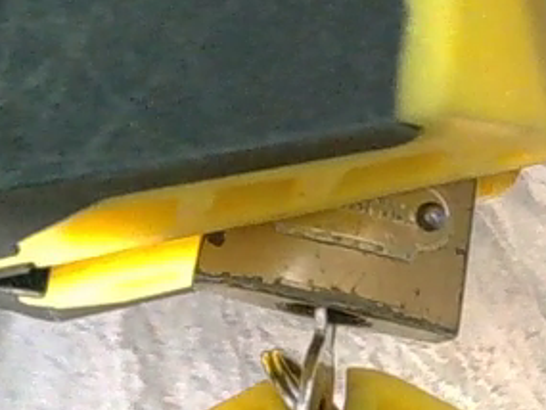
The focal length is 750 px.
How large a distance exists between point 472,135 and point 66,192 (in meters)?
0.03

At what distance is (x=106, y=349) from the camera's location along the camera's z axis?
0.555ft

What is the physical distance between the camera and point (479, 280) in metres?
0.13

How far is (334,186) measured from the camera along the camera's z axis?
0.205ft

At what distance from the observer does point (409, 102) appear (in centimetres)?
5.5

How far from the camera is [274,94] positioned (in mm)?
54

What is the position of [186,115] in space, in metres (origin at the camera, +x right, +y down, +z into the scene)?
(-0.006, -0.006, 0.052)

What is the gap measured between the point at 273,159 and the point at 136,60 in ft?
0.04

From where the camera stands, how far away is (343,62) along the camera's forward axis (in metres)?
0.06

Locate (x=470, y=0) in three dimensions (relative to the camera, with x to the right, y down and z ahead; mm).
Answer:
(16, -17, 59)

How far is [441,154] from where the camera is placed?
6.1 cm

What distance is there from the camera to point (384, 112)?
0.179ft

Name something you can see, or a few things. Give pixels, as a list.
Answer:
- padlock [353, 259]
- key [309, 378]
